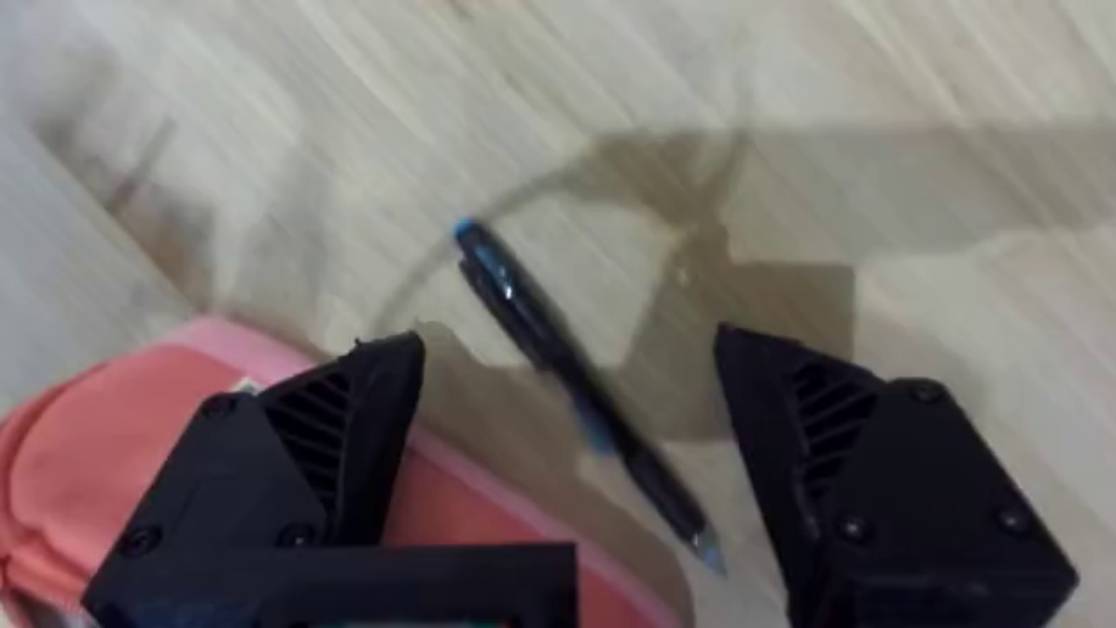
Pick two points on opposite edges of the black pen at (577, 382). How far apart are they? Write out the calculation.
Actual span ~ 14.8 cm
Opposite edges: (457, 225), (723, 573)
Span in the image = sqrt((723 - 457)**2 + (573 - 225)**2) = 438 px
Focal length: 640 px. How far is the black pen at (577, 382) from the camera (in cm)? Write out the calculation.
Depth = focal length * actual span / span in the image = 640 * 14.8 / 438 = 21.6 cm
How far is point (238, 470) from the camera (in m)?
0.136
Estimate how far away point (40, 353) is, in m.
0.252
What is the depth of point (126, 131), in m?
0.230
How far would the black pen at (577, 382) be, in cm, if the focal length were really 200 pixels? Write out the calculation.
Depth = focal length * actual span / span in the image = 200 * 14.8 / 438 = 6.8 cm
